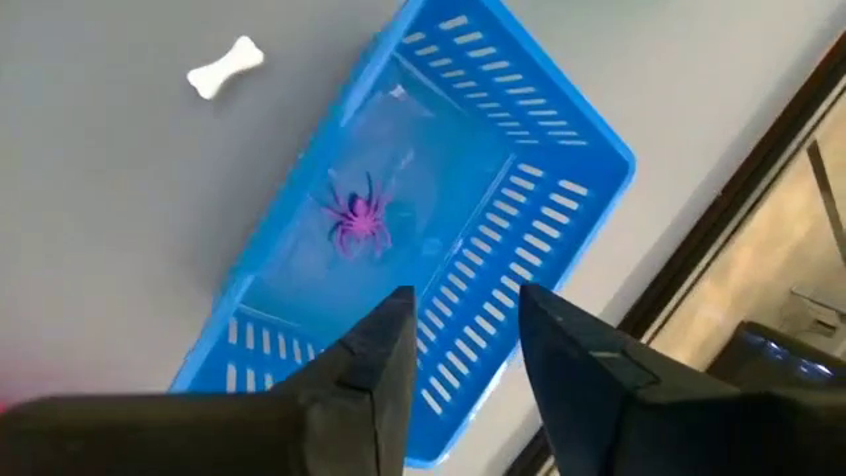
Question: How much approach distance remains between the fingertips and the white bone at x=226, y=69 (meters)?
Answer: ~0.057 m

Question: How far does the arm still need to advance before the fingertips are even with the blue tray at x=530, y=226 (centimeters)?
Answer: ~8.4 cm

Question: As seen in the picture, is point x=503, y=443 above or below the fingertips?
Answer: below

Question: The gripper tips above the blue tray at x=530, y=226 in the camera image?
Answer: no

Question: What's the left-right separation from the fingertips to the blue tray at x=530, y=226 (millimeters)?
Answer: right 38 mm

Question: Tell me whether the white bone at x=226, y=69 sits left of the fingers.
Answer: yes

